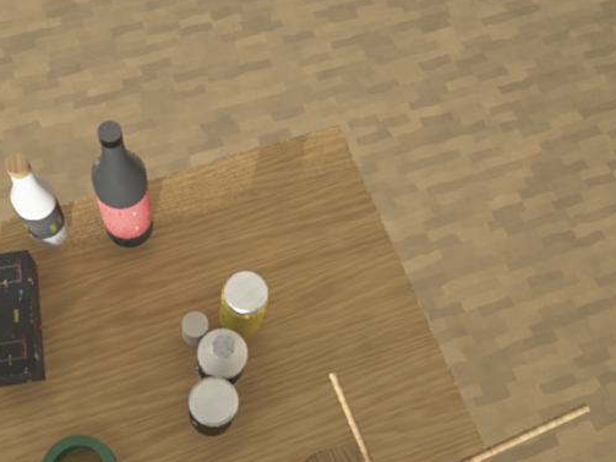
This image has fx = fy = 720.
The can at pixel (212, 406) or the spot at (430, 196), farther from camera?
spot at (430, 196)
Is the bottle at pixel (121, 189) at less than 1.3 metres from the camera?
Yes.
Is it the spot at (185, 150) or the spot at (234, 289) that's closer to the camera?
spot at (234, 289)
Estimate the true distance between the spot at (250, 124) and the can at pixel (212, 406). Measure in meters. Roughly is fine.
1.27
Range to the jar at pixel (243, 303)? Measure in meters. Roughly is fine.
0.99
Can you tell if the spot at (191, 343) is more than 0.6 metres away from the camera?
Yes.
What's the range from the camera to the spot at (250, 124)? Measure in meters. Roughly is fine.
2.09
